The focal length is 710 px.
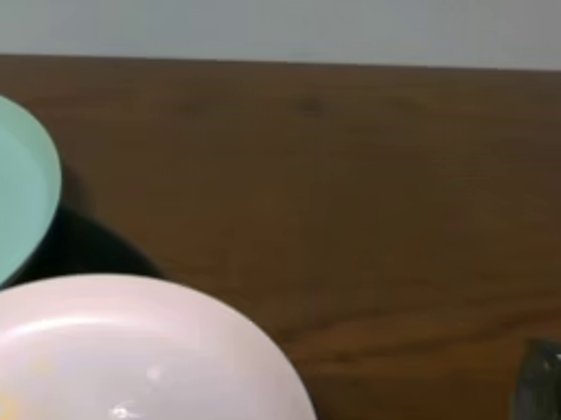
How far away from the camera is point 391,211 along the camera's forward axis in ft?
1.456

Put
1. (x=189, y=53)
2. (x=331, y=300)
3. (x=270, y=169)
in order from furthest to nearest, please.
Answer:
1. (x=189, y=53)
2. (x=270, y=169)
3. (x=331, y=300)

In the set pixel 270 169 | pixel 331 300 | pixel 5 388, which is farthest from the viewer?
pixel 270 169

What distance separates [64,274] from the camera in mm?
347

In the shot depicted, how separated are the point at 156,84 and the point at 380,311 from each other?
0.920 ft

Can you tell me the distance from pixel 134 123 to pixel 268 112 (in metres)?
0.101

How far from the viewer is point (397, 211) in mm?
445

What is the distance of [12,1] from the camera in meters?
0.547

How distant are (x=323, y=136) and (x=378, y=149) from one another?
38mm

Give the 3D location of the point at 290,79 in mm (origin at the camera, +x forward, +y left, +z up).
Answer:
(588, -6, 107)

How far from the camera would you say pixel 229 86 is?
1.856 feet

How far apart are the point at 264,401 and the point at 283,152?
0.242 meters

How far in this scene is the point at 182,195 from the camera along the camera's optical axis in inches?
17.08

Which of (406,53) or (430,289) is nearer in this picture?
(430,289)

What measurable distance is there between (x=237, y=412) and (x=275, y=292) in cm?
10.2

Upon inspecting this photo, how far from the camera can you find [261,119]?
1.733 feet

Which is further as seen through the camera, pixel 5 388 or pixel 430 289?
pixel 430 289

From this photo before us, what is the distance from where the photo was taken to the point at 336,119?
540 mm

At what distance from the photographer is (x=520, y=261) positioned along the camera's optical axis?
417 millimetres

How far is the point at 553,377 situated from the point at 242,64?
0.532 m

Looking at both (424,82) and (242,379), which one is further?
(424,82)

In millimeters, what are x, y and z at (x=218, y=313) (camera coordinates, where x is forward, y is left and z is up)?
(295, 26, -42)

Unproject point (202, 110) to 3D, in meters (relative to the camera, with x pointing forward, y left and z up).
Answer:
(0.529, 0.059, 0.075)
